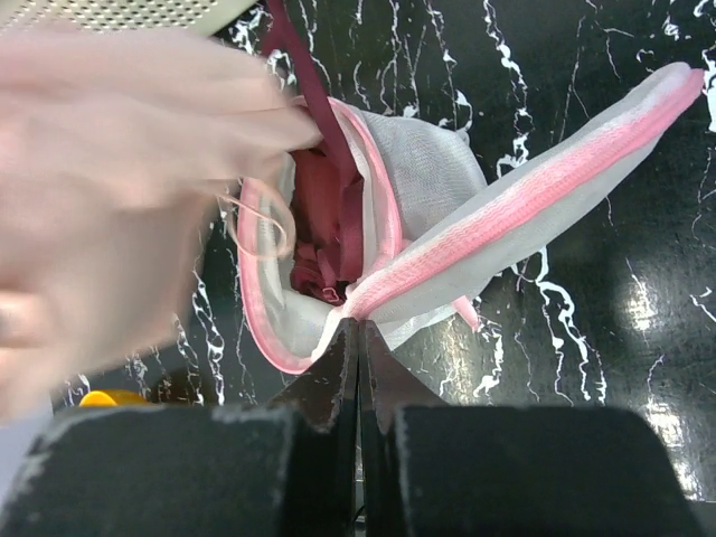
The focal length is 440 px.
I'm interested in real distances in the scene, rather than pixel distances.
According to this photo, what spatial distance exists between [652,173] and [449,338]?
0.554 ft

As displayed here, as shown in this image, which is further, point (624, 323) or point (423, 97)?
point (423, 97)

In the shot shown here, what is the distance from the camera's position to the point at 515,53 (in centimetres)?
29.5

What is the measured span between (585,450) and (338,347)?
0.282ft

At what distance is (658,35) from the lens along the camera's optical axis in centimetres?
25.4

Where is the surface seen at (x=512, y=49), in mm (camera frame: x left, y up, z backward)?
(-102, 152, -296)

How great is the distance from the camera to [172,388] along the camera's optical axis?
1.647ft

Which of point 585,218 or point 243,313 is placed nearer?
point 585,218

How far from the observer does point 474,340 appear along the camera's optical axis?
32.0 cm

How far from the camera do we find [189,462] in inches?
1.22

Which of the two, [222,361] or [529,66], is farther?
[222,361]

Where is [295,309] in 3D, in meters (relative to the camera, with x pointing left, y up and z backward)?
(0.041, -0.022, -0.272)

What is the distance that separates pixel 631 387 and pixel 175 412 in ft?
1.00

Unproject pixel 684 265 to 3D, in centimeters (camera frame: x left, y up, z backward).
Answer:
(-18.9, 0.4, -25.4)

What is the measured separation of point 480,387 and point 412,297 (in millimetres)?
194

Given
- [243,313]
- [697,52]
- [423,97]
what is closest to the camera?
[697,52]

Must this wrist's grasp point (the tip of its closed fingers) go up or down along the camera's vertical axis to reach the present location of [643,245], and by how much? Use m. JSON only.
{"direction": "up", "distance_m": 0.036}

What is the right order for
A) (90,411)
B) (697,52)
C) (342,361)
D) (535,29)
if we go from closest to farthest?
1. (90,411)
2. (342,361)
3. (697,52)
4. (535,29)

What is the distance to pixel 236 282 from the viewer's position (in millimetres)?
441

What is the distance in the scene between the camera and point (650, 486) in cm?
3.0

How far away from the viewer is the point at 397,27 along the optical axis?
0.34 meters

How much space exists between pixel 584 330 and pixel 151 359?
46.7cm

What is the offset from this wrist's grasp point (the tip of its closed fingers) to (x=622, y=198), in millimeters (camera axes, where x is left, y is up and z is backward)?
(-162, 65, -119)

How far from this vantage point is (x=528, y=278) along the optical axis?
0.30m

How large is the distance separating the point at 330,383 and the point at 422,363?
0.26m

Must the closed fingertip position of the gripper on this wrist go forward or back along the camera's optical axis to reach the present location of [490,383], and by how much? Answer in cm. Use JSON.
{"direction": "forward", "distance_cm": 16.7}

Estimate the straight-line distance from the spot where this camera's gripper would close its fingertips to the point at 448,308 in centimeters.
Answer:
17.3
